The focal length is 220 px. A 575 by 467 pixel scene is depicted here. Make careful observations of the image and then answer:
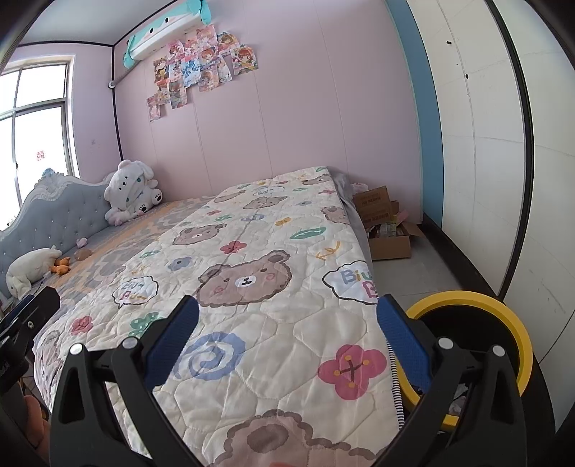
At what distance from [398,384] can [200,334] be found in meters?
0.317

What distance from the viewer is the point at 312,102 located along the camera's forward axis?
4.756 ft

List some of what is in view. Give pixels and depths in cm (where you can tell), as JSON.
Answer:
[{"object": "quilt", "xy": [259, 287], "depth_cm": 43.8}, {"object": "yellow-rimmed trash bin", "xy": [503, 308]}]

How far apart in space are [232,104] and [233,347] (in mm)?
1810

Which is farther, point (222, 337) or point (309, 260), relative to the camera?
point (309, 260)

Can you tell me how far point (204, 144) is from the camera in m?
1.749

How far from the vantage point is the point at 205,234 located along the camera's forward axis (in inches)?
32.65

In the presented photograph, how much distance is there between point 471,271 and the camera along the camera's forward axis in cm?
84.3

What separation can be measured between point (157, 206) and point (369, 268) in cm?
220.9

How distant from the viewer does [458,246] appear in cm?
101.6

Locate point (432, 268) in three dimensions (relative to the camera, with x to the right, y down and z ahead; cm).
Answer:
(93.9, 23.1, 120.9)

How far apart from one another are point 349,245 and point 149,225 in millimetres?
1422

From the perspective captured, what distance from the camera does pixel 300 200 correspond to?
40.04 inches

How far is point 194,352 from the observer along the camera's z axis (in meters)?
0.288

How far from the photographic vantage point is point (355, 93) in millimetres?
1354

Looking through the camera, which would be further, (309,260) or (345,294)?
(309,260)

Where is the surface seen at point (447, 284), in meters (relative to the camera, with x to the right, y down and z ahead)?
(0.936, 0.304, 1.032)
